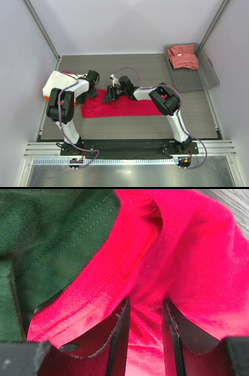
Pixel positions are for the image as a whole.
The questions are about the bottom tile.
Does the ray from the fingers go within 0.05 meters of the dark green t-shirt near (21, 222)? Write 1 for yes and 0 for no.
0
